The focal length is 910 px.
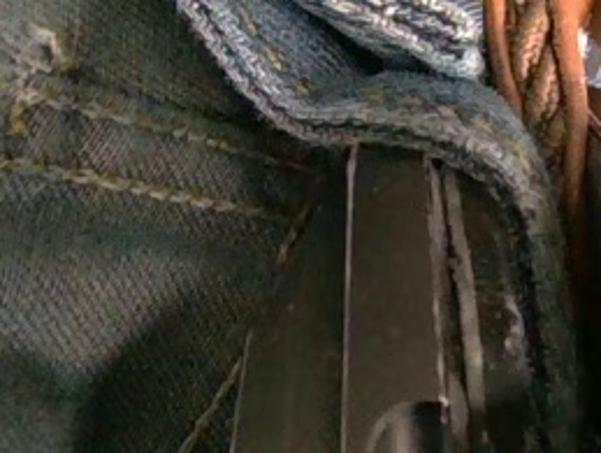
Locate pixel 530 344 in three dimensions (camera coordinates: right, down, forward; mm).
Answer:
(17, 9, 68)

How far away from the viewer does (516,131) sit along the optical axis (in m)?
0.071

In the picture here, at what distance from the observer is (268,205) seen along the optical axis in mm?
101

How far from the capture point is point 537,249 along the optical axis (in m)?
0.069

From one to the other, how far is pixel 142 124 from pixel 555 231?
46 mm

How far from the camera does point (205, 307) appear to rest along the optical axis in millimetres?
98

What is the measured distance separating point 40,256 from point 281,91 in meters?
0.030

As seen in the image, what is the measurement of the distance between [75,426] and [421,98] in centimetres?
4.7

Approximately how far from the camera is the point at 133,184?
0.096 metres

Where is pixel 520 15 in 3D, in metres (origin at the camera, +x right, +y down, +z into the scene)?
(0.019, -0.018, 0.076)

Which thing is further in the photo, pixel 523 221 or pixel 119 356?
pixel 119 356

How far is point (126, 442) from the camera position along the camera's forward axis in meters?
0.095

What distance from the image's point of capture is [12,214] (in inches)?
3.57

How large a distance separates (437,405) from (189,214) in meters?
0.046

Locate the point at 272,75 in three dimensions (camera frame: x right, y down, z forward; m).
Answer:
(-0.002, -0.013, 0.077)

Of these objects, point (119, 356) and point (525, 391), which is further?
point (119, 356)

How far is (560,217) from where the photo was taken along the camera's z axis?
0.235ft

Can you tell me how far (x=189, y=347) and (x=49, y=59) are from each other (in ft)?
0.105

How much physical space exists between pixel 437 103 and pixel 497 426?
25 millimetres

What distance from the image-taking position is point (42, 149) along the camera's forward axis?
0.301 ft
